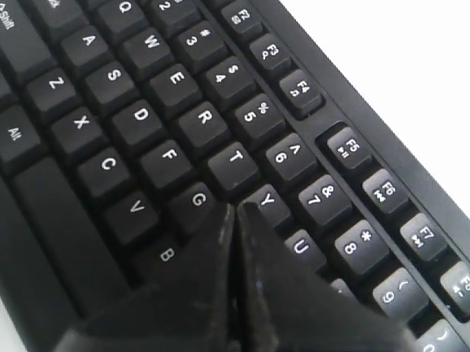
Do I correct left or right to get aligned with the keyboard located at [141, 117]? left
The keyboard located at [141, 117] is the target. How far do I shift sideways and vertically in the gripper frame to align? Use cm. left by 3.3 cm; up by 3.1 cm
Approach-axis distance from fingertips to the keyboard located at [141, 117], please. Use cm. 3.8 cm
